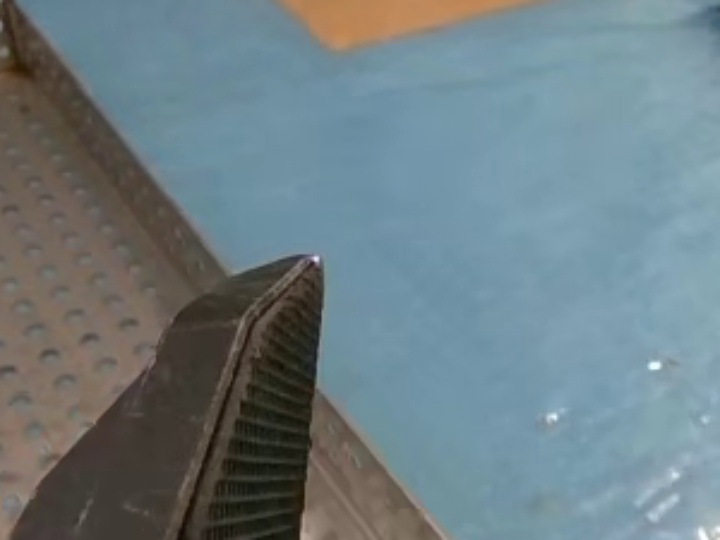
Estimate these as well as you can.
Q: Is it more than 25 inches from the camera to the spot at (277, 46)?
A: No.
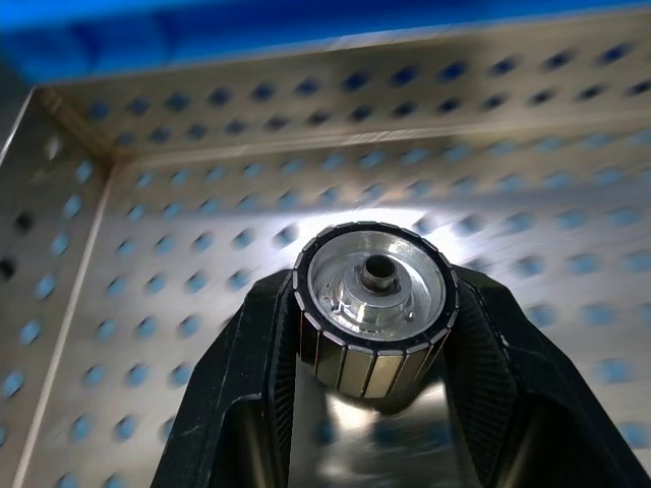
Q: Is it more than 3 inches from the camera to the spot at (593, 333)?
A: Yes.
